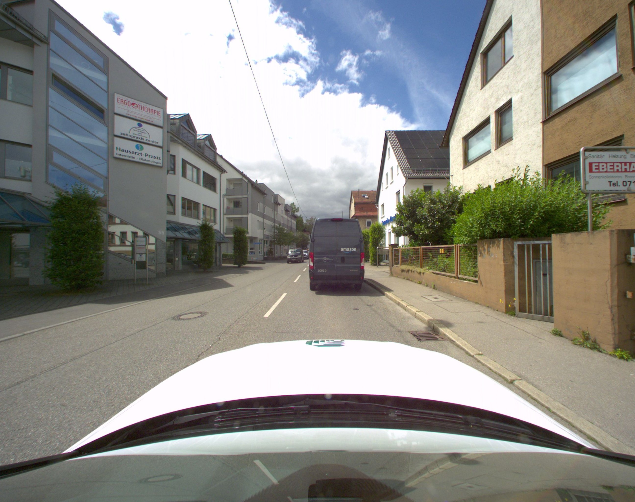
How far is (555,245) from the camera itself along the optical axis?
3.96 m

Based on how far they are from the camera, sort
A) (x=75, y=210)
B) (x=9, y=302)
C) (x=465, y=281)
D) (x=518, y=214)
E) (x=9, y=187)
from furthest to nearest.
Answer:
(x=9, y=187)
(x=75, y=210)
(x=9, y=302)
(x=465, y=281)
(x=518, y=214)

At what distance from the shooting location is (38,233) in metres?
10.2

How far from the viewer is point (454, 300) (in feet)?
20.8

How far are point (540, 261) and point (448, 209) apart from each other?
550 cm

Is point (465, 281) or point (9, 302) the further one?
point (9, 302)

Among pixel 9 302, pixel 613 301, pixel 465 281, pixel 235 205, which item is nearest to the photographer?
pixel 613 301

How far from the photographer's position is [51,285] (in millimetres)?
10034

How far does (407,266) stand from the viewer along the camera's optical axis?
1069 cm

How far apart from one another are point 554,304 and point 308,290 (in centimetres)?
678

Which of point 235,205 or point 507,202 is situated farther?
point 235,205

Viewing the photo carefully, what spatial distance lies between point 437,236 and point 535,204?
4.91 metres

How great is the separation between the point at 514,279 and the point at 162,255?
1507 cm

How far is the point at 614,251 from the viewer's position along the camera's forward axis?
324cm

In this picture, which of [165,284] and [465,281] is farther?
[165,284]

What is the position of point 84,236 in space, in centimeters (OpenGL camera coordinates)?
(-869, 46, -869)

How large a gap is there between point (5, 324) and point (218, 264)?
20.9 m

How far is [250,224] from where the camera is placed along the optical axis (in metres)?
34.9

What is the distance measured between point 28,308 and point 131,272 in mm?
5982

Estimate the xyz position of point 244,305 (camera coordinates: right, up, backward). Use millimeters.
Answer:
(-2170, -1551, -6671)

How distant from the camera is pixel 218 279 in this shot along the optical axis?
44.4 feet

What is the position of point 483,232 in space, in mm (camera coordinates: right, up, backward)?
(3838, 412, -5626)

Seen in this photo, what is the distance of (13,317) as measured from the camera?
563 centimetres
